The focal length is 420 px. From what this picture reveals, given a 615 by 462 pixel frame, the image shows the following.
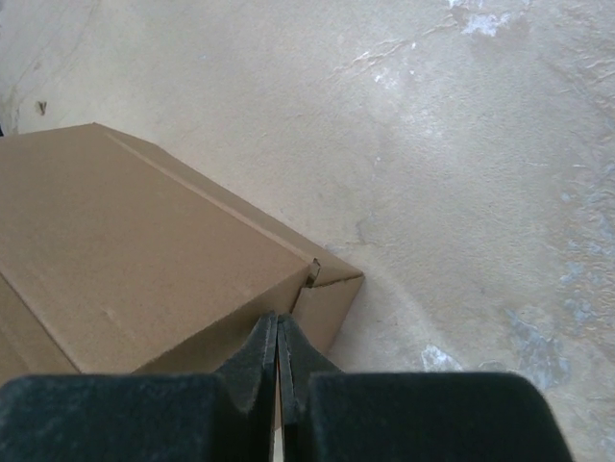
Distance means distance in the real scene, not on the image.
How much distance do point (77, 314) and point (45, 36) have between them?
14.63 inches

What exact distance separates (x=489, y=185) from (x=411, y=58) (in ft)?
0.223

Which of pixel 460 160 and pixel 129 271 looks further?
pixel 460 160

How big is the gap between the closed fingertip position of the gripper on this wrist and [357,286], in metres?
0.063

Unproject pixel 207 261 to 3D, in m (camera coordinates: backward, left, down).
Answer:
(-0.147, 0.036, 0.011)

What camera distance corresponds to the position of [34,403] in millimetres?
32

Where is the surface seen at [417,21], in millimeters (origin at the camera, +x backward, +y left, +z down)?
(-191, -49, -94)

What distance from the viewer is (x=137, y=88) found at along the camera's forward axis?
0.298 meters

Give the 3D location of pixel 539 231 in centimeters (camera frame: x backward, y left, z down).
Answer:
(-16.7, -9.0, 0.0)

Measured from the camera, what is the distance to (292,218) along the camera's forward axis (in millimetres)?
227

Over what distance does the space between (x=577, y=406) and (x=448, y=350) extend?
49mm

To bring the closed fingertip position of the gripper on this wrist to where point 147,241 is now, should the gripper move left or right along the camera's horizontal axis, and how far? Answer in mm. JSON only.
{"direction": "left", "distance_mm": 48}

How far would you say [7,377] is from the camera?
0.092 m

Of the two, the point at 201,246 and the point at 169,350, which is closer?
the point at 169,350

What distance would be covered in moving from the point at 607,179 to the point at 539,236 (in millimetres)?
30

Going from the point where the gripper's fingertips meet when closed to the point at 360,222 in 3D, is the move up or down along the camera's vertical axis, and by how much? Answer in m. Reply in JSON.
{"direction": "up", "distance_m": 0.032}

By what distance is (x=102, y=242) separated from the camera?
0.144 metres

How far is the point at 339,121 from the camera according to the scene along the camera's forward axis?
21.2 cm

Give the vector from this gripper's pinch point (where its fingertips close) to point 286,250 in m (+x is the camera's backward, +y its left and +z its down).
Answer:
(-0.015, -0.002, -0.021)

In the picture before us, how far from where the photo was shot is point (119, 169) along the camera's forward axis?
0.193 metres

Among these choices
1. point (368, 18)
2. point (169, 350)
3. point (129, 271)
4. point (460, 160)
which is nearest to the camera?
point (169, 350)

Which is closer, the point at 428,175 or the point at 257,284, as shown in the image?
the point at 257,284

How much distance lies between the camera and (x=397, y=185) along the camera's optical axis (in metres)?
0.197

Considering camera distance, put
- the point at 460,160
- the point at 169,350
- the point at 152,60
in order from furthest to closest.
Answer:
the point at 152,60 > the point at 460,160 > the point at 169,350

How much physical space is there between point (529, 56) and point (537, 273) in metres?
0.085

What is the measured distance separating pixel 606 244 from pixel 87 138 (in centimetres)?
24.2

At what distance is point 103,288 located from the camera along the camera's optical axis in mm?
125
